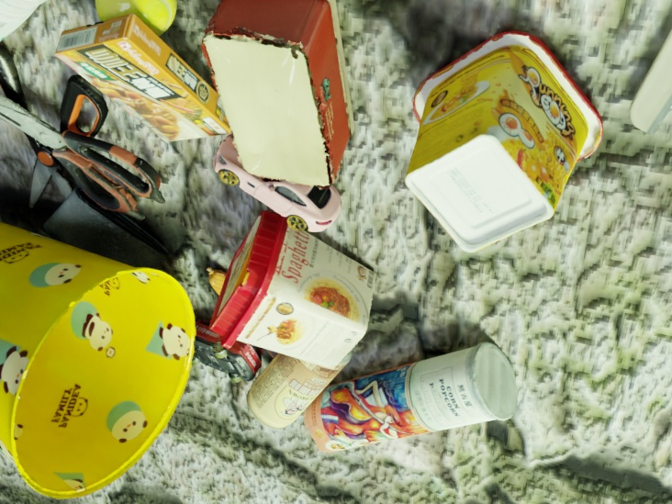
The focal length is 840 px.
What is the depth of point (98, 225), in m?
0.891
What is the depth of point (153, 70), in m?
0.694
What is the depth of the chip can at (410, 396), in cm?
83.3
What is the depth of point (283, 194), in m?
0.722
